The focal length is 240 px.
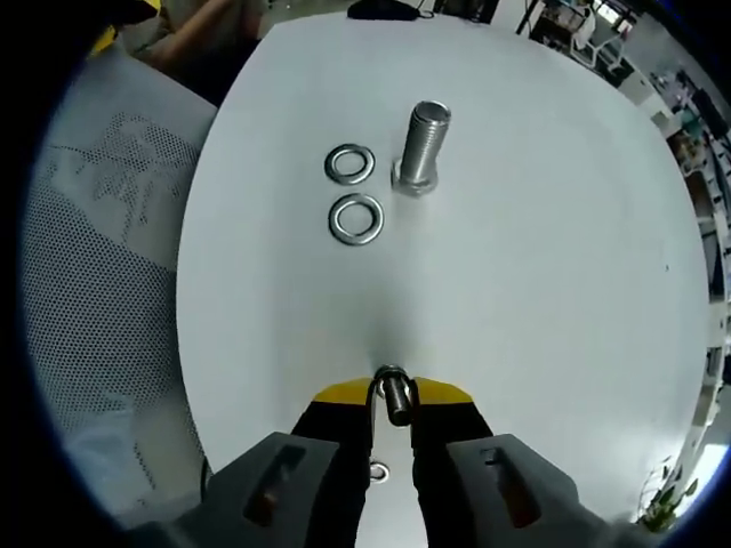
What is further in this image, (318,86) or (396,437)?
(318,86)

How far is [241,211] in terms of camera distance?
15.7cm

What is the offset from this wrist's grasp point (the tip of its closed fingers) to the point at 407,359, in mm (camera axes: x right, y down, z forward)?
(4, -1, 19)

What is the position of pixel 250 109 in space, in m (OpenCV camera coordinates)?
(-0.137, -0.170, 0.177)

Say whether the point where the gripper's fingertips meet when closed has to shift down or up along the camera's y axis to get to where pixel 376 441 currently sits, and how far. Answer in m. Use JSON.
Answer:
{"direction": "down", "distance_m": 0.058}

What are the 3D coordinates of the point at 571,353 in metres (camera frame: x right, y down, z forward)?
(0.161, 0.068, 0.152)

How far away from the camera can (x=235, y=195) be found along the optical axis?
15.9 cm

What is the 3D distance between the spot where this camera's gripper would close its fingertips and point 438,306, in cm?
4.9

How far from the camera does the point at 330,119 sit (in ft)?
0.58

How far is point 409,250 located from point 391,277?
0.02 meters

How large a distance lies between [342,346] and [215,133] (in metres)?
0.24

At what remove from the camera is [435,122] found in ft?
0.32

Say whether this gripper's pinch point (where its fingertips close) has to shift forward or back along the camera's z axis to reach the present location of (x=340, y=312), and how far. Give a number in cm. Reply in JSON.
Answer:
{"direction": "forward", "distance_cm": 2.2}

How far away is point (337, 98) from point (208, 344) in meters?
0.24

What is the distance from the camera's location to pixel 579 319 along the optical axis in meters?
0.16

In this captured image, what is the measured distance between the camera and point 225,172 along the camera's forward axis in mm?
163

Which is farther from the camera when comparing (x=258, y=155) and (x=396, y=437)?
(x=258, y=155)

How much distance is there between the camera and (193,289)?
145mm

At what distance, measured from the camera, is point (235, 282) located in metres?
0.15

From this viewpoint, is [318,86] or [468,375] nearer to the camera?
[468,375]

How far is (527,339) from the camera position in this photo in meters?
0.15

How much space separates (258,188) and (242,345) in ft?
0.38

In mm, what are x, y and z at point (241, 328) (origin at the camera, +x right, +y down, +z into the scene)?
(-98, 37, 143)

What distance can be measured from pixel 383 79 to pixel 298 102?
0.09 meters

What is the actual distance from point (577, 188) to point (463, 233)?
6.28 inches
